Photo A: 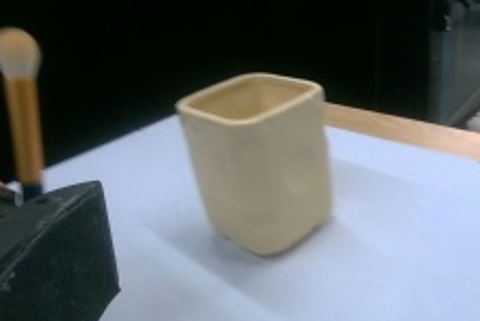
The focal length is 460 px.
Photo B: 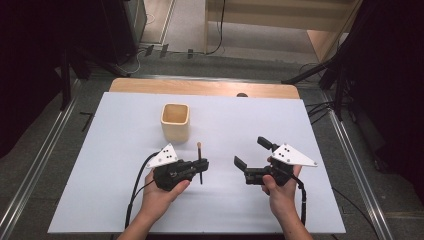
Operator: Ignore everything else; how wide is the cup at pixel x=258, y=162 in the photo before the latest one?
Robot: 9.7 cm
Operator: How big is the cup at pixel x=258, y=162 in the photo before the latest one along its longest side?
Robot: 13.8 cm
